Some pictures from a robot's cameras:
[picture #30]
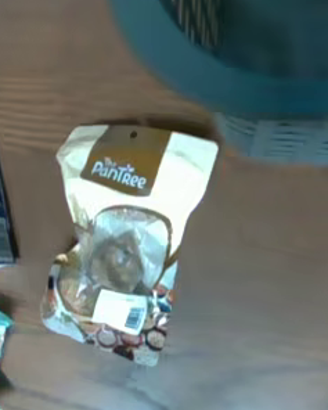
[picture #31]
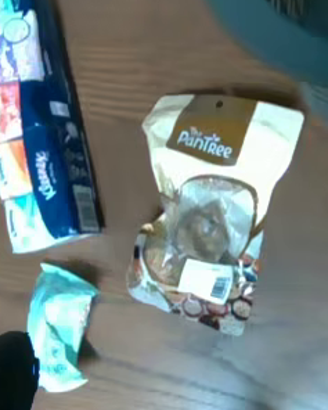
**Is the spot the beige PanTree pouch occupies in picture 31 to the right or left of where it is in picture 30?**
right

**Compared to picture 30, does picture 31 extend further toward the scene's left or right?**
left

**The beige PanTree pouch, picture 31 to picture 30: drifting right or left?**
left

